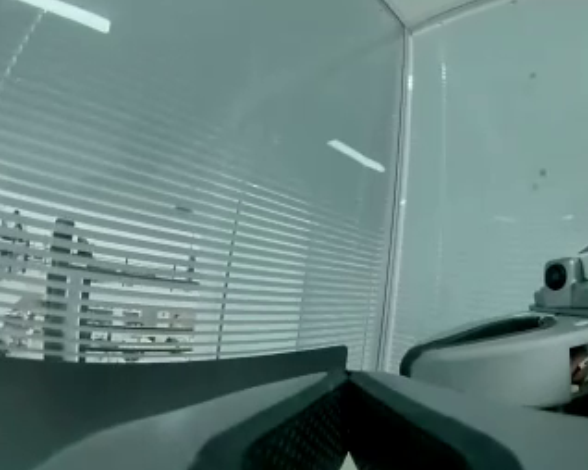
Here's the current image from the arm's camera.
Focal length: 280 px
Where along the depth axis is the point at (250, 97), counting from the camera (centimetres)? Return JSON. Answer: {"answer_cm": 60.7}
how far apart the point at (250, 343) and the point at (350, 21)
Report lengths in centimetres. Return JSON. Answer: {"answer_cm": 102.5}
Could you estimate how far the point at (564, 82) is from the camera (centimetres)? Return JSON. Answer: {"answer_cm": 53.5}
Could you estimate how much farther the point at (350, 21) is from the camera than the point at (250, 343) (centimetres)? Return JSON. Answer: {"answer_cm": 20.1}
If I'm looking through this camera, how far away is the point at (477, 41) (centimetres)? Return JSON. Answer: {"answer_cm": 77.5}
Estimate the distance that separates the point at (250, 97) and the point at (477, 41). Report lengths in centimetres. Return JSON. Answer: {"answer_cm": 88.3}
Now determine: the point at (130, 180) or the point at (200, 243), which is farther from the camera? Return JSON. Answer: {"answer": "point at (200, 243)"}
